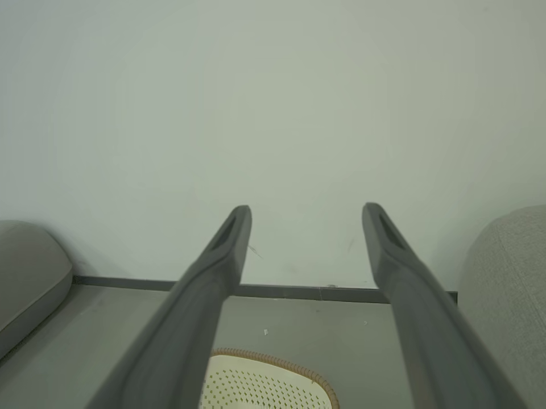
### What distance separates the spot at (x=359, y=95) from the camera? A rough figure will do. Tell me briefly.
Approximately 18 in.

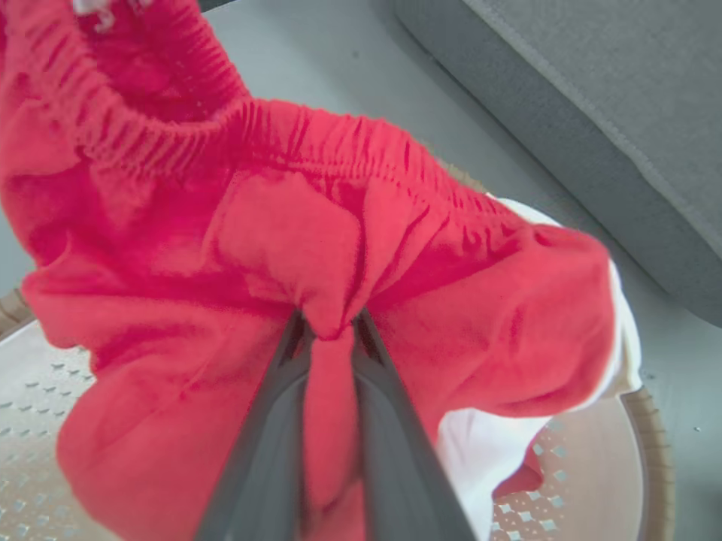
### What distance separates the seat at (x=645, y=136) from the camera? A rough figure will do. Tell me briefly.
Approximately 11 in.

